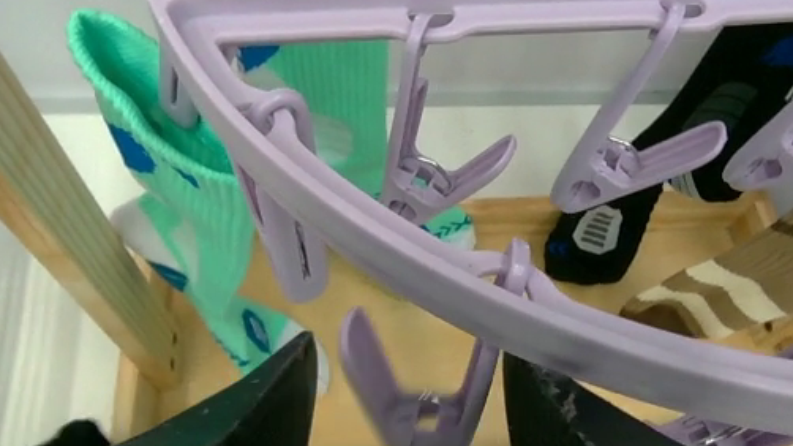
the black sock at pixel (626, 226) from gripper fingertips:
44.6 centimetres.
depth at the brown striped sock at pixel (771, 271):
39.4 centimetres.
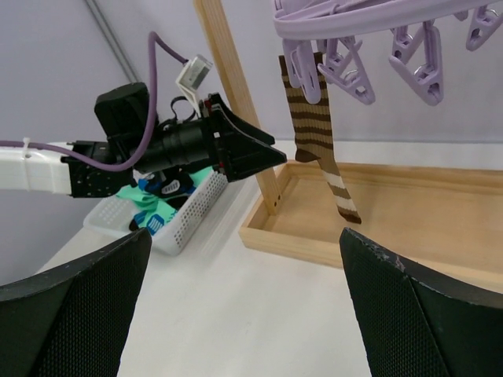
the sock at pixel (314, 118) from gripper fingertips:
35.0 centimetres.
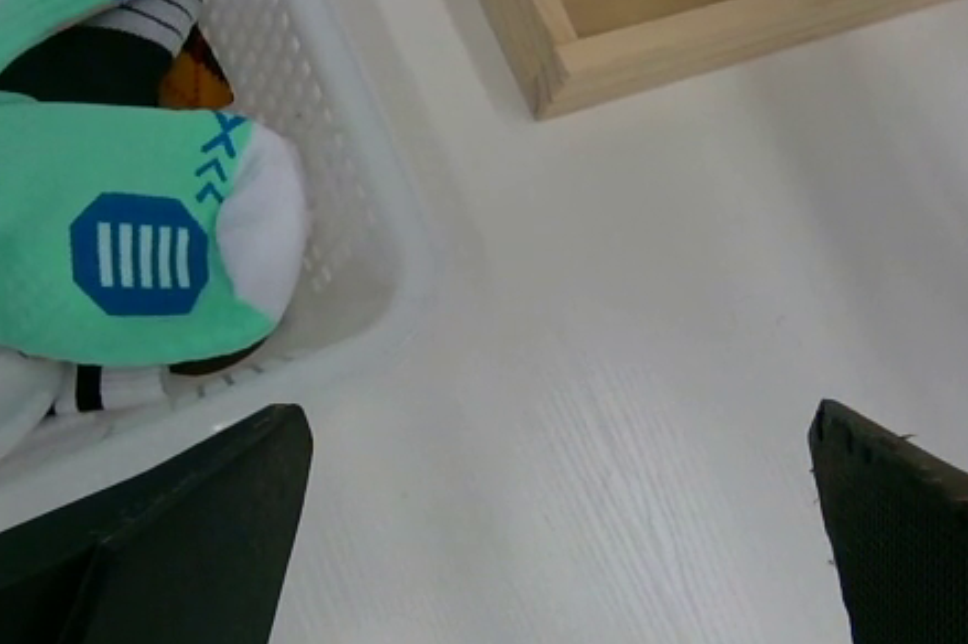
the white basket at pixel (347, 204) from gripper fingertips:
20.0 centimetres.
